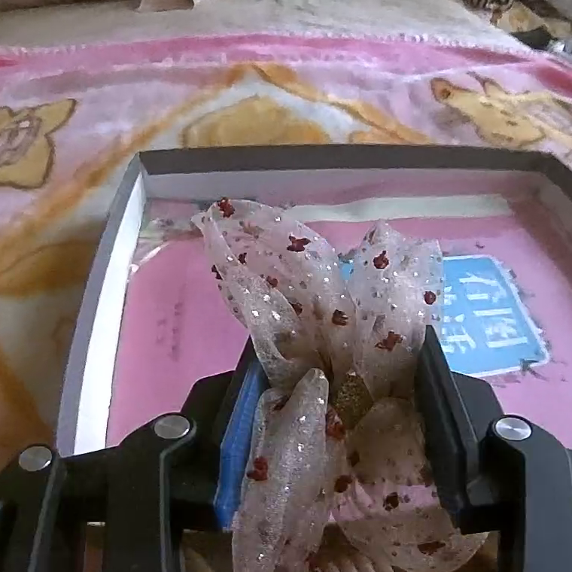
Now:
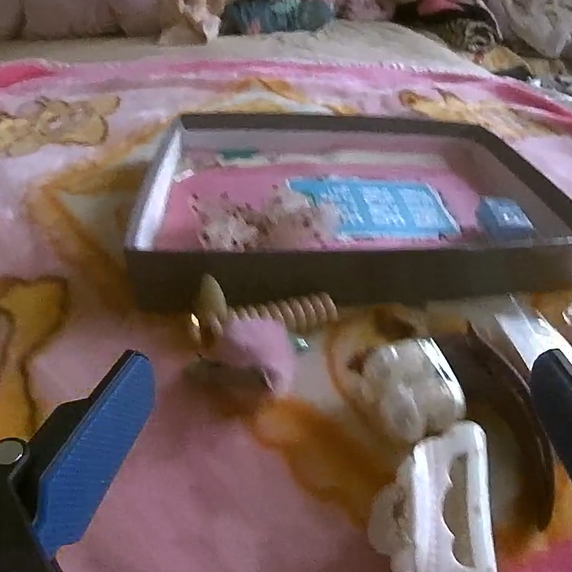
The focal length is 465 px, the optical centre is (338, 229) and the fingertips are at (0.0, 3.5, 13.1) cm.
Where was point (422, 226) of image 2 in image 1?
[498, 350]
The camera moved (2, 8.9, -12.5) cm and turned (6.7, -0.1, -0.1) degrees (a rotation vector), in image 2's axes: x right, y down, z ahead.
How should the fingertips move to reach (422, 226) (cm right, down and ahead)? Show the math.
In image 1: (498, 350)
Lens distortion: noticeable, but triangulation still works here
Without the rotation = (498, 350) rotated by (-6.7, 0.1, 0.1) degrees = (505, 411)
Parallax in y = 411 - 226 = 185 px
Pixels from centre = 411 - 229 = 182 px
Depth = (focal length · move down - pixels from centre · move ahead) / parallax = (465 · 8.9 - 182 · (-12.5)) / 185 = (4138.5 - (-2275)) / 185 = 6413.5 / 185 = 34.7 cm
Right of the camera = (x - centre x) · depth / focal length = (422 - 338) · 34.7 / 465 = 6.3 cm
Down from the camera = (y - centre y) · depth / focal length = (226 - 229) · 34.7 / 465 = -0.2 cm
From the fingertips = (right, down, depth) - fingertips = (6.3, -0.2, 34.7) - (0.0, 3.5, 13.1) = (6.3, -3.7, 21.6) cm
Is that point where the fingertips would close? no
